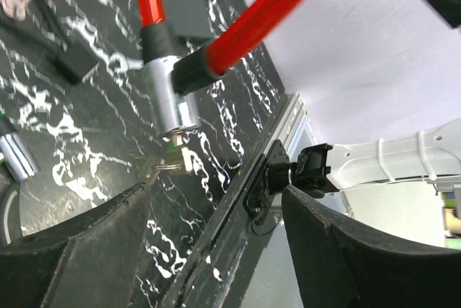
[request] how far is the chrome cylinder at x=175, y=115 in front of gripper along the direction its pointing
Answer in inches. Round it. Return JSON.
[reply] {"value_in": 1}
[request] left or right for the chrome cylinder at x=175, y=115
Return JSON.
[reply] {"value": "left"}
